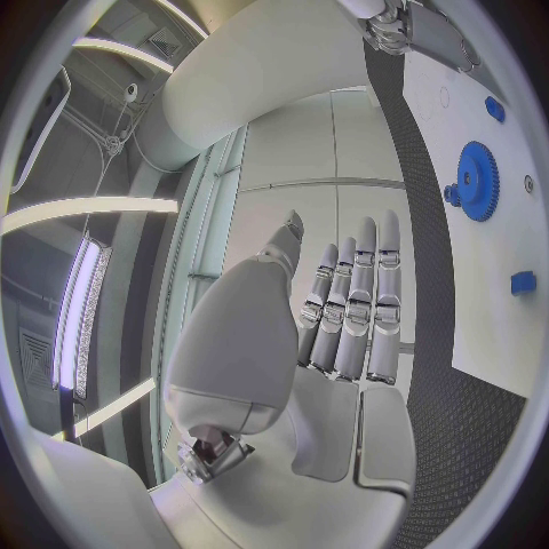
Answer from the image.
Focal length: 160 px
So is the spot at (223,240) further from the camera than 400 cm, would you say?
No.

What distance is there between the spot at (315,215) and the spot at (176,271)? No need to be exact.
159 cm.

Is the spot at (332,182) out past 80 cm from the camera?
Yes.

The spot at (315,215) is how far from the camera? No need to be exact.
103 cm.

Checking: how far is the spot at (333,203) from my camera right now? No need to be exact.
99 cm.

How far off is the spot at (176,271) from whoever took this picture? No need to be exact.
161 cm.

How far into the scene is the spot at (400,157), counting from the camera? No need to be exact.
25 cm.

